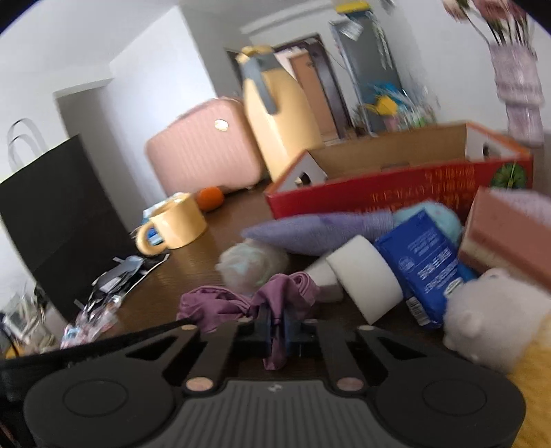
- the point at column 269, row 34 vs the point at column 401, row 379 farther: point at column 269, row 34
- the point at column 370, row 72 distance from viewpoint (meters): 2.2
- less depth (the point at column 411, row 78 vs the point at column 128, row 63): point at column 411, row 78
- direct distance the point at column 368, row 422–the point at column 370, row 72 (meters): 3.1
